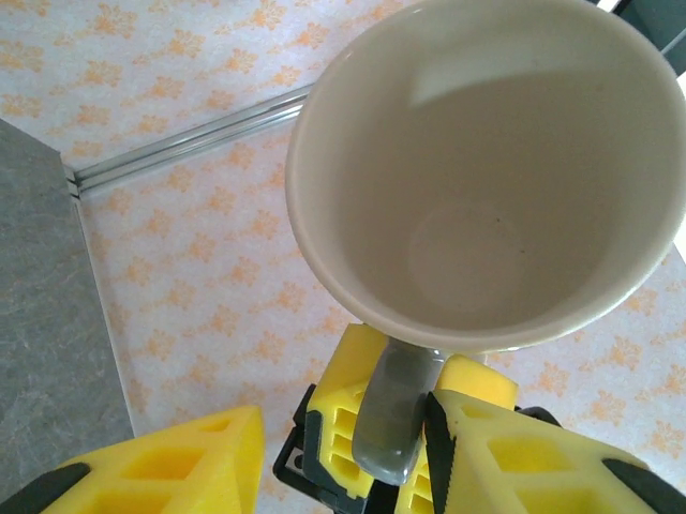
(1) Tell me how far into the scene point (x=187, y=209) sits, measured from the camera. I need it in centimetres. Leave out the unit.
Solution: 78.3
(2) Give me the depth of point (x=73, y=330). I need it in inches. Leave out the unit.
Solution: 22.9
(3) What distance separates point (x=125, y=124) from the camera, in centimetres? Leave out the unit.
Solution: 70.7
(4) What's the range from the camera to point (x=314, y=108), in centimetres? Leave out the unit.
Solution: 9.7
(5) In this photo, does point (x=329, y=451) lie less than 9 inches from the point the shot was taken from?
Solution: Yes
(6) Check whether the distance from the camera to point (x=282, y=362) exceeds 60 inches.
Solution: No
